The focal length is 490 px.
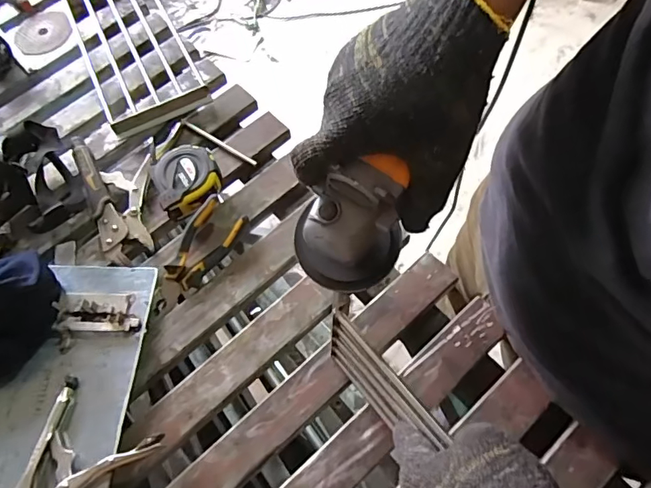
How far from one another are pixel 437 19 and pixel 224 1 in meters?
1.998

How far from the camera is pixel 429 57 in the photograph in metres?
0.300

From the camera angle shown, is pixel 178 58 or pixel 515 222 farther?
pixel 178 58

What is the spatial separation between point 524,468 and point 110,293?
0.464 m

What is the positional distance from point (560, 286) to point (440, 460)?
0.481 feet

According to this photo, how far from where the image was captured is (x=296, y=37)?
192.6cm

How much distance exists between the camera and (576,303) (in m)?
0.334

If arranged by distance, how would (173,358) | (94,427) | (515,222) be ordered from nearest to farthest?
1. (515,222)
2. (94,427)
3. (173,358)

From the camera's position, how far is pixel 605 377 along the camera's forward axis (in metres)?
0.358

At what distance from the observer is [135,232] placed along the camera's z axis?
0.611m

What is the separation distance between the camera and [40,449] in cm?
46.9

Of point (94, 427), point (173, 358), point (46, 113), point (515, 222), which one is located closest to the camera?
point (515, 222)

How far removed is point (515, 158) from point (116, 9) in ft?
2.350

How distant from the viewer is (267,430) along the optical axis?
519 mm

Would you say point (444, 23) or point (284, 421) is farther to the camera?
point (284, 421)

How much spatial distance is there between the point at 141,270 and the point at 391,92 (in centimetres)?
41.1

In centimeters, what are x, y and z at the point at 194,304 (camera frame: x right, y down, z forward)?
(-15.9, 7.3, 57.8)

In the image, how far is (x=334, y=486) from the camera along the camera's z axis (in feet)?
1.638

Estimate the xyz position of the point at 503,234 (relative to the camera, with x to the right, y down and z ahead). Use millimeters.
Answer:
(145, -8, 407)

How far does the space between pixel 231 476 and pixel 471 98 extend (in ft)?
1.393

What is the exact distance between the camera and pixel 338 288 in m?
0.420

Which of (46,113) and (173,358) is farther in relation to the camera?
(46,113)

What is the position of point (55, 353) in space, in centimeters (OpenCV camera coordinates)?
(-30.5, 12.4, 53.5)
